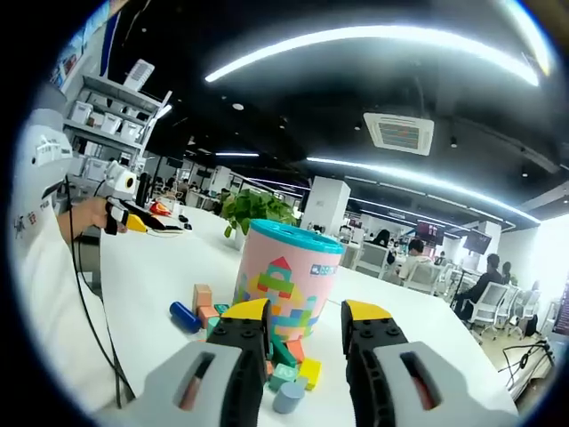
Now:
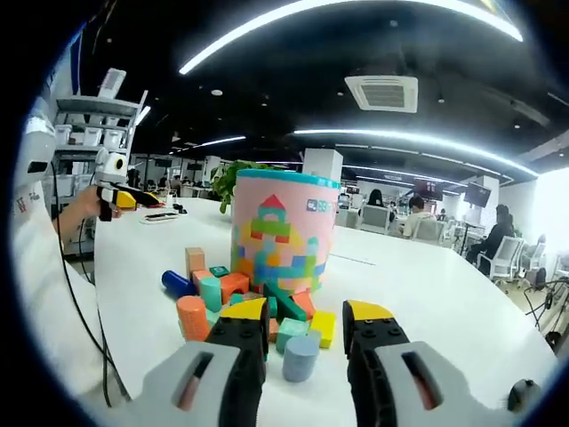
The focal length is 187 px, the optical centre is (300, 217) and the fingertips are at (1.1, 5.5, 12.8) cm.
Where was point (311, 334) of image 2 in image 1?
[299, 380]
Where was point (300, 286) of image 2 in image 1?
[294, 334]
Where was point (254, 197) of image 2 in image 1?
[265, 255]
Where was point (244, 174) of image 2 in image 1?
[258, 229]
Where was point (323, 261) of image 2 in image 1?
[317, 315]
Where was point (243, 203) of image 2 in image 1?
[253, 255]
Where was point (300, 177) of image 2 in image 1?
[309, 244]
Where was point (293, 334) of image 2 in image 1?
[285, 378]
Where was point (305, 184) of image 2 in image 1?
[312, 251]
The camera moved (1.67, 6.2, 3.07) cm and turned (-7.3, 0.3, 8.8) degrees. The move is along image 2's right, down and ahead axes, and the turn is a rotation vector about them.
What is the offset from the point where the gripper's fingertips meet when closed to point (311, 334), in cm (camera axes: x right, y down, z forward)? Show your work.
Match in image 1: (299, 380)
Lens distortion: too large to triangulate
Depth ≈ 17.1 cm
Right of the camera ≈ 1.2 cm
Down from the camera ≈ 12.5 cm
From the fingertips = (right, down, depth) - fingertips = (1.2, 12.5, 17.1) - (1.1, 5.5, 12.8) = (0.1, 7.0, 4.3) cm
Between the fingers? no
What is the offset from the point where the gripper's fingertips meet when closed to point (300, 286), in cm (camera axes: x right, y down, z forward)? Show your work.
Match in image 1: (294, 334)
Lens distortion: too large to triangulate
Depth ≈ 29.9 cm
Right of the camera ≈ 0.0 cm
Down from the camera ≈ 11.7 cm
From the fingertips = (right, down, depth) - fingertips = (0.0, 11.7, 29.9) - (1.1, 5.5, 12.8) = (-1.1, 6.2, 17.1) cm
Between the fingers? no
